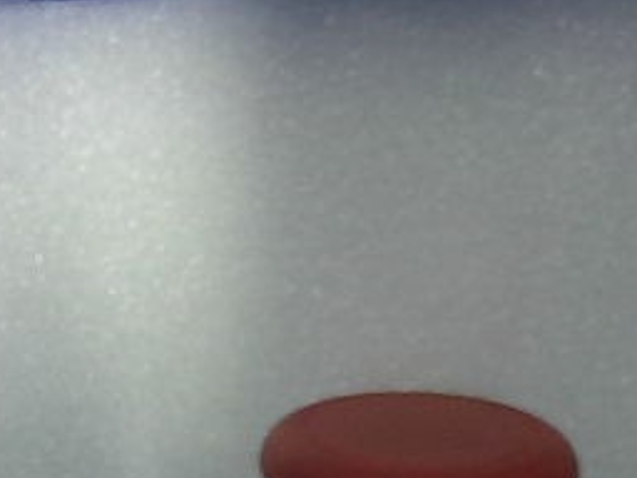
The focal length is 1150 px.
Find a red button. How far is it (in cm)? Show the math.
Pixel: (409, 471)
Edge pixels: (265, 475), (576, 475)
Span in pixels = 576 - 265 = 311 px
Actual span: about 3.6 cm
Distance = focal length * actual span / span in pixels = 1150 * 3.6 / 311 = 13.3 cm
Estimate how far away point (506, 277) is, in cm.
15.8
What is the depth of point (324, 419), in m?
0.144
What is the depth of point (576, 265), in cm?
15.8
